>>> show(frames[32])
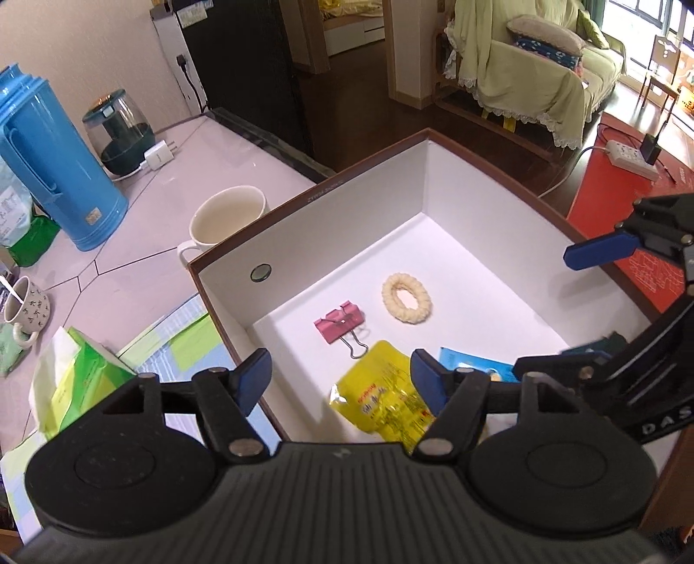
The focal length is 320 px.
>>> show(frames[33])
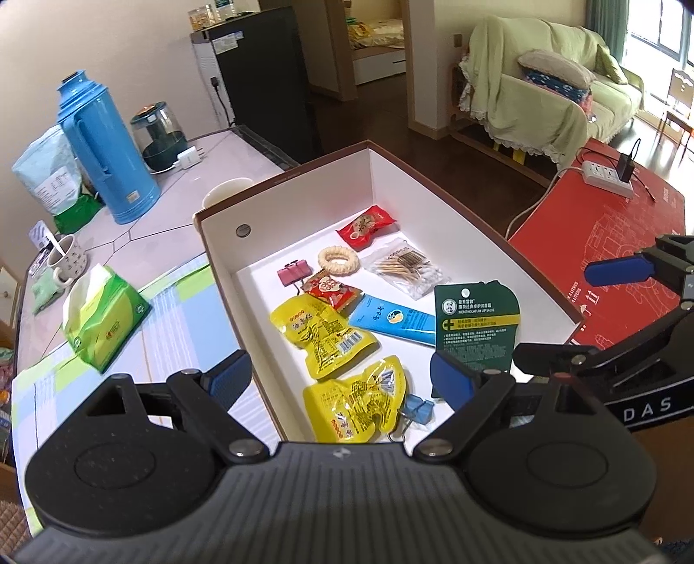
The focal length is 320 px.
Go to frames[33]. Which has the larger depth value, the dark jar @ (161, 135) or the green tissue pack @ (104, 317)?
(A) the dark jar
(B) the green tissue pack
(A) the dark jar
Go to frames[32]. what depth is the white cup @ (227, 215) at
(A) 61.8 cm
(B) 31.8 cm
(B) 31.8 cm
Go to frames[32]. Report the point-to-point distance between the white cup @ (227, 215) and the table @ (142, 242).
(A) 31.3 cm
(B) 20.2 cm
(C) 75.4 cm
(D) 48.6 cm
(B) 20.2 cm
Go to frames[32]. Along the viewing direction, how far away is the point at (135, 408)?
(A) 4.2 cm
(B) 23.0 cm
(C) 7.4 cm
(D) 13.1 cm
(C) 7.4 cm
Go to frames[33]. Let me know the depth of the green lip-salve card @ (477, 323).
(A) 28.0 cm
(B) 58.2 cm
(A) 28.0 cm
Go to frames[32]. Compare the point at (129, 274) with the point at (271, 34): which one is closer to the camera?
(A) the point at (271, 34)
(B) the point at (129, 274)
(B) the point at (129, 274)
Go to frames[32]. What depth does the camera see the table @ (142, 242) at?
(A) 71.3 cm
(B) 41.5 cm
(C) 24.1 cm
(B) 41.5 cm
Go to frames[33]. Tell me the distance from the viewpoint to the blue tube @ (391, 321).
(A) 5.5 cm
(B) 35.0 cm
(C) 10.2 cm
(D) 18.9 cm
(B) 35.0 cm
